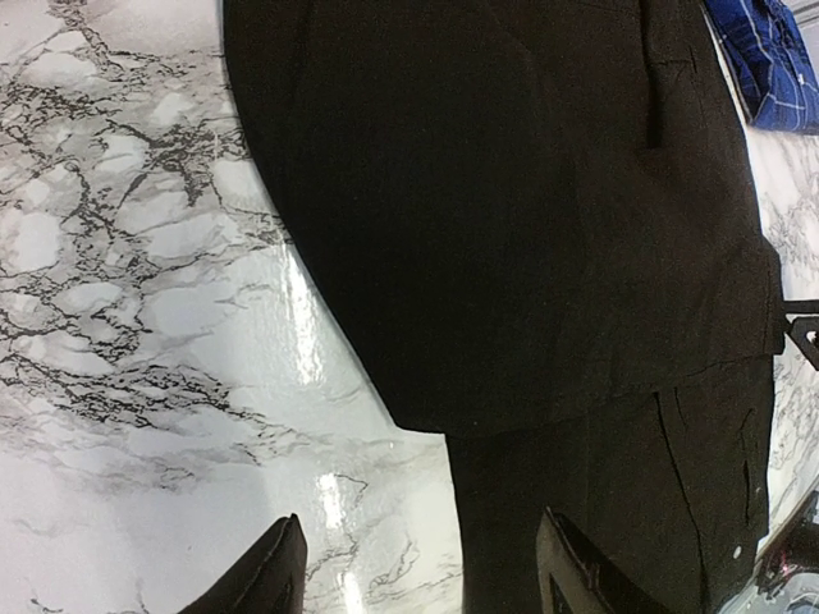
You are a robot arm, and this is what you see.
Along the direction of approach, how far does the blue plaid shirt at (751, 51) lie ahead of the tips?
26.3 cm

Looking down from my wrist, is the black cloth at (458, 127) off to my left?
no

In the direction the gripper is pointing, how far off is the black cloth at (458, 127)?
10.6 cm

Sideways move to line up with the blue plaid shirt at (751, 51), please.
right 29.2 cm

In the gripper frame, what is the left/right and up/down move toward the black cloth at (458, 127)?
right 1.4 cm / up 8.8 cm

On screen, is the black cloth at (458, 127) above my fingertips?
yes

